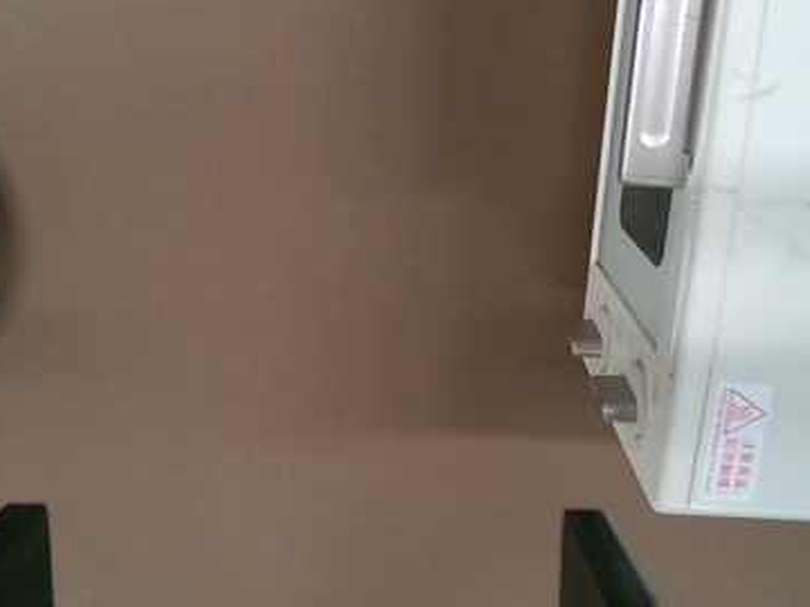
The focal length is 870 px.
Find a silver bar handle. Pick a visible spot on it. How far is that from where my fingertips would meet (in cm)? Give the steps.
Where the fingertips would meet: at (322, 510), depth ≈ 15.5 cm
Silver bar handle: at (673, 7), depth ≈ 33.0 cm
Ahead = object depth − fingertip depth = 33.0 − 15.5 = 17.5 cm
Right of the fingertips ≈ 12.3 cm
Down from the fingertips ≈ -13.2 cm
Total distance = √(ahead² + right² + down²) = √(17.5² + 12.3² + (-13.2)²) = 25.1 cm
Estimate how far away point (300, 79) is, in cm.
53.4
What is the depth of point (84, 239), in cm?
56.1
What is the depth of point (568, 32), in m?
0.525
